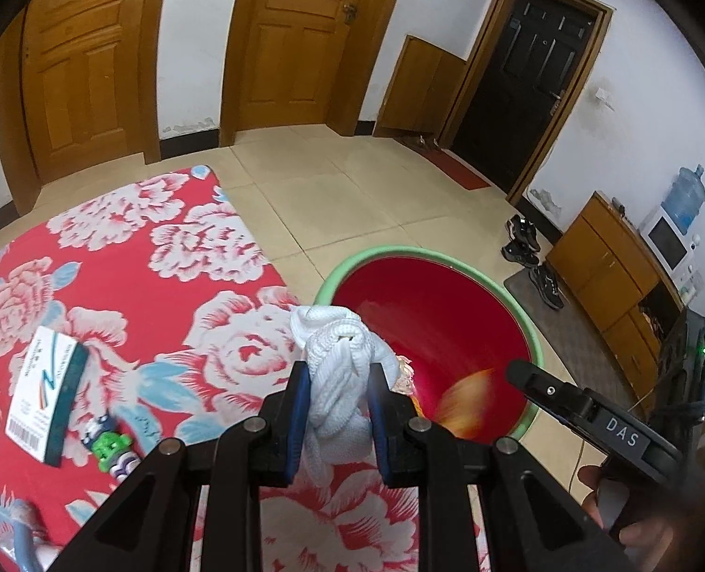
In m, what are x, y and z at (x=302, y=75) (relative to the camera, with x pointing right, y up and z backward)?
(-0.316, 1.422, -1.530)

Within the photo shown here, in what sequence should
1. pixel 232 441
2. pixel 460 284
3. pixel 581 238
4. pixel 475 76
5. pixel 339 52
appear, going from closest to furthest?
pixel 232 441 < pixel 460 284 < pixel 581 238 < pixel 339 52 < pixel 475 76

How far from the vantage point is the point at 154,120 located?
3.362 ft

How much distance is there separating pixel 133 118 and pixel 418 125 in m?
2.119

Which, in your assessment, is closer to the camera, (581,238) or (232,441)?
(232,441)

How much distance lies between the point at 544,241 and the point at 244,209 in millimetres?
1965

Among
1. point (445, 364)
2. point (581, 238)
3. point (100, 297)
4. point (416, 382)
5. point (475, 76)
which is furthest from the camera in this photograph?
point (475, 76)

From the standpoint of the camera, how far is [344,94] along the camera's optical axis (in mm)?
1709

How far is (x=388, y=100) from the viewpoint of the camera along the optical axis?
179.4cm

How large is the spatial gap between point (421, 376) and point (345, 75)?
6.562ft

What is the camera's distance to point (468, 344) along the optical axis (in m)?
0.368

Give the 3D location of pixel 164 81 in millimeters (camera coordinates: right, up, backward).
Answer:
(-900, 1020, -900)

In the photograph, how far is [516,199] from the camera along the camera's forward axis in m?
1.933

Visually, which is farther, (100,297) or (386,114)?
(386,114)

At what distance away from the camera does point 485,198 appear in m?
1.851

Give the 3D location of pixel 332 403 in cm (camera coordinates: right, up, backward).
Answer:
(-0.7, -4.3, -9.9)

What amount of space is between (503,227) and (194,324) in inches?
73.68

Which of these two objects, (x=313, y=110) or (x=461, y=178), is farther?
(x=461, y=178)

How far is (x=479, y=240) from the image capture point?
1429 millimetres

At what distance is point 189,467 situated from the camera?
0.181ft

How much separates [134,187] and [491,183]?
2.486 meters

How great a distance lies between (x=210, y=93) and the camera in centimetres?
111.9

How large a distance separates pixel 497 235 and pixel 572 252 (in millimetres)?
477
